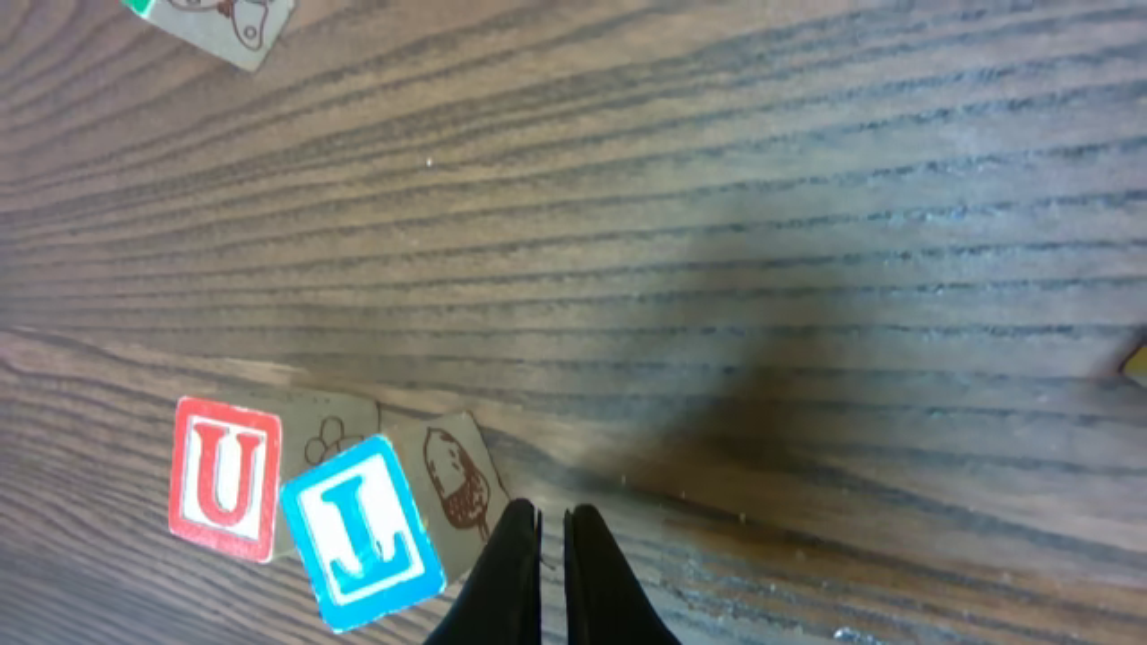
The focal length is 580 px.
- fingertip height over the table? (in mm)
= 29
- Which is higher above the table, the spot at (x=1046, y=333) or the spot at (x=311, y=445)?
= spot at (x=311, y=445)
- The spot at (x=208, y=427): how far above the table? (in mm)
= 30
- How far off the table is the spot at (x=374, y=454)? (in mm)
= 30
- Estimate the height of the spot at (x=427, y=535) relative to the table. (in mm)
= 30
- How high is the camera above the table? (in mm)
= 118
